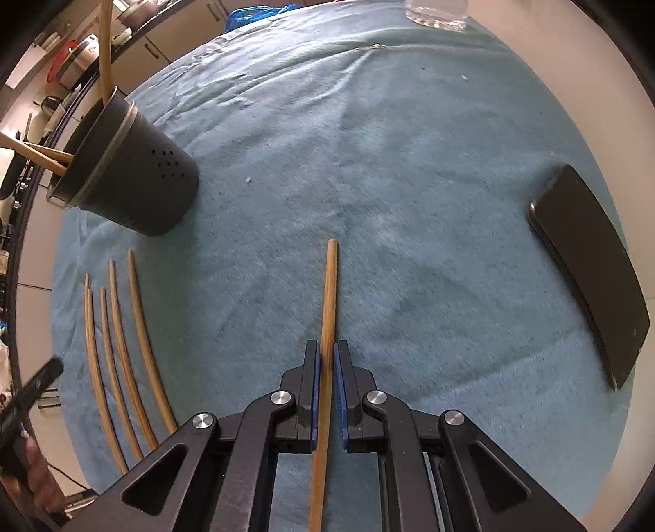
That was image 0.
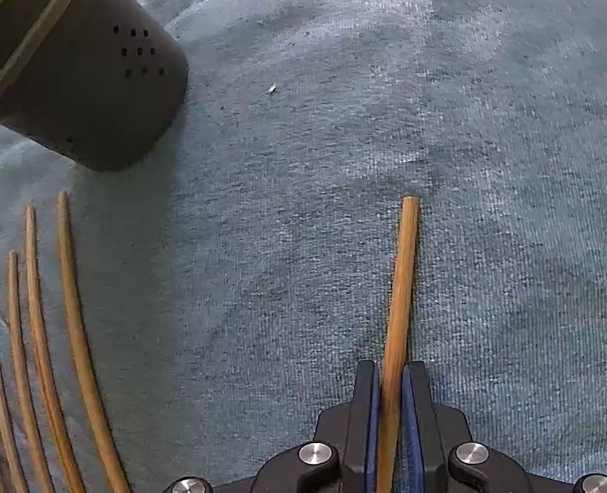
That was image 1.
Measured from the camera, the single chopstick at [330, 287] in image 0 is 131 mm away.
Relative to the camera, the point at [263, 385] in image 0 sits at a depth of 133 mm.
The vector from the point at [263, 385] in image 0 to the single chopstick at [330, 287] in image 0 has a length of 68 mm.
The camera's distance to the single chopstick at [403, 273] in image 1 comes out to 126 mm.
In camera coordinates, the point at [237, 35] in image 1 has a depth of 173 mm.
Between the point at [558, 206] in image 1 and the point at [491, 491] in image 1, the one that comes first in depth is the point at [491, 491] in image 1.
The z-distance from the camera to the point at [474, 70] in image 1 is 132 mm.
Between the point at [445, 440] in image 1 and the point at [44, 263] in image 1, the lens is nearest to the point at [445, 440] in image 1.
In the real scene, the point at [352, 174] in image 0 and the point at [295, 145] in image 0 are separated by 48 mm, point to point.
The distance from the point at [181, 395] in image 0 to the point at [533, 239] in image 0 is 252 mm.
